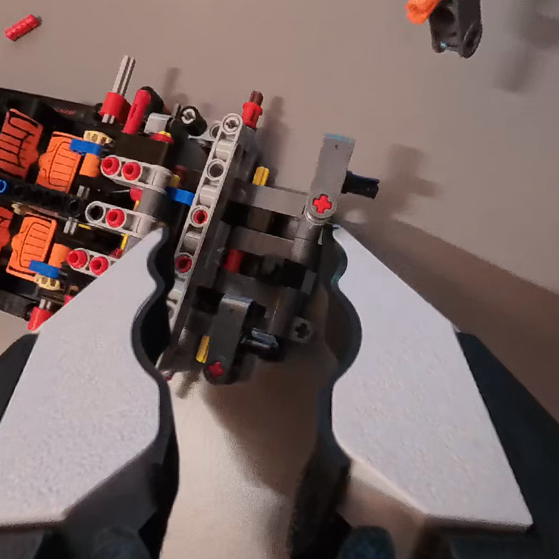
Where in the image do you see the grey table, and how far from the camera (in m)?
(480, 143), 0.162 m

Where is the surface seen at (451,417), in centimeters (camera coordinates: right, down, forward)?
(2.6, 2.2, 7.7)

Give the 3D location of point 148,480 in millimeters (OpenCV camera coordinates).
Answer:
(-20, 30, 69)

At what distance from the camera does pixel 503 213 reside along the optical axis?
159 mm

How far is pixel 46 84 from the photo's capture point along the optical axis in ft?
0.663

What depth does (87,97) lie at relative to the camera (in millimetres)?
197

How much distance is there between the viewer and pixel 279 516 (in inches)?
6.41

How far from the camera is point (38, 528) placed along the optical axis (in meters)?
0.059

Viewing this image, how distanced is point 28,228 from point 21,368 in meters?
0.093

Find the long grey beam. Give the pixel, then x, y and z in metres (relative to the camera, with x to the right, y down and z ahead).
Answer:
(209, 198), at (-0.023, -0.026, 0.151)

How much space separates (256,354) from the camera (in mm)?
149

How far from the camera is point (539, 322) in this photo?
15.3 centimetres

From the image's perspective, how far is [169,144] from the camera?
0.490ft
